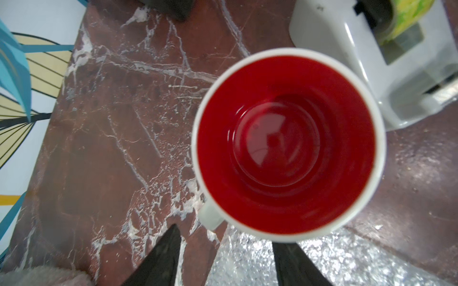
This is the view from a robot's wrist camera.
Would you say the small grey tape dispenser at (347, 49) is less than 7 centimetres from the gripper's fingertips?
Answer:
No
